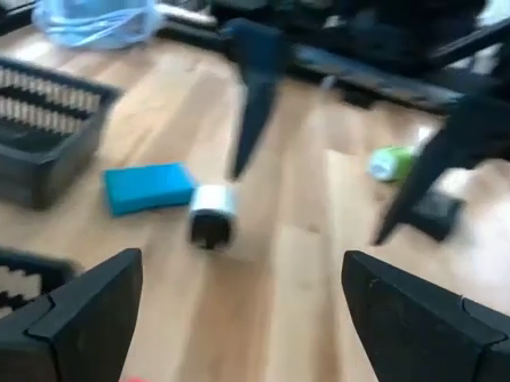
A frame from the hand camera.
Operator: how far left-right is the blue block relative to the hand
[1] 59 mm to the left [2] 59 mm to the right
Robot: [1]
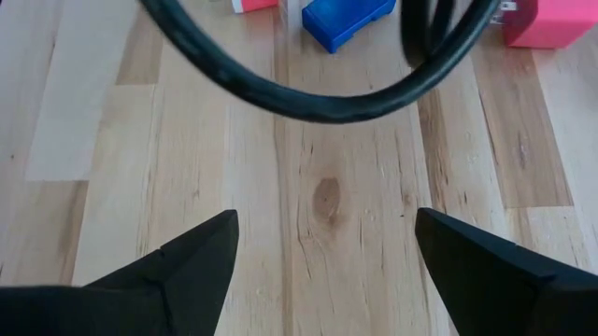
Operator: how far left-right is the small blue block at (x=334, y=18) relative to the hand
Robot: 10 mm to the right.
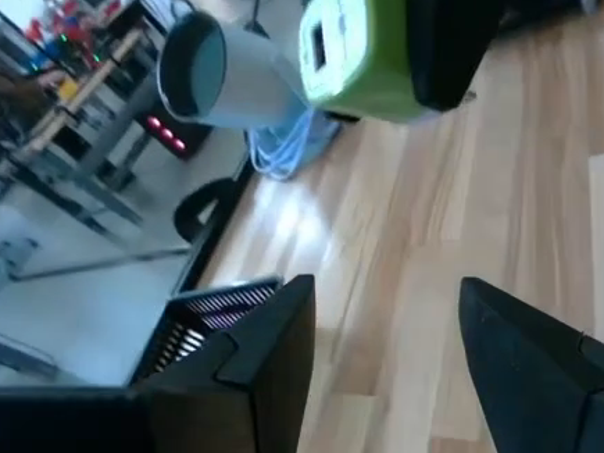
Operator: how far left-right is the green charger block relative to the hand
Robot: 8 mm to the left.
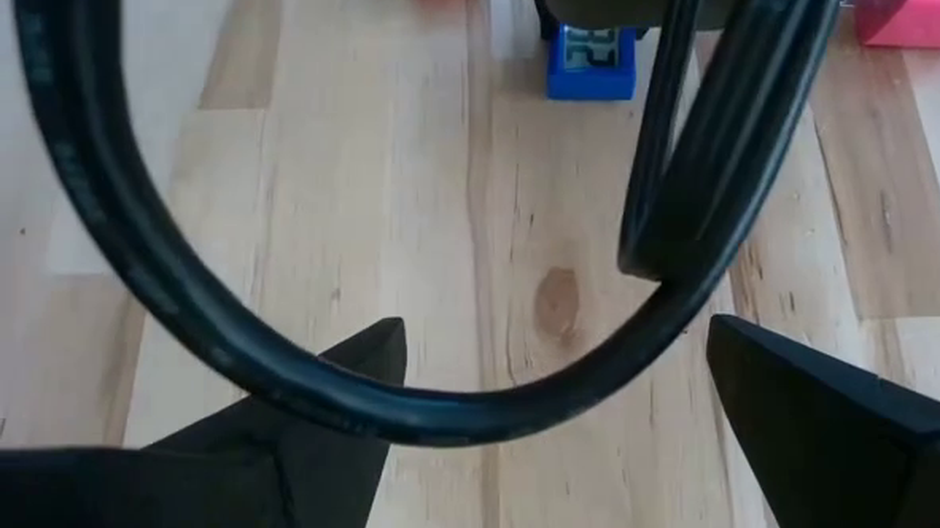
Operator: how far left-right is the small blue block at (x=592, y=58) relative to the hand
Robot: 19 mm to the right.
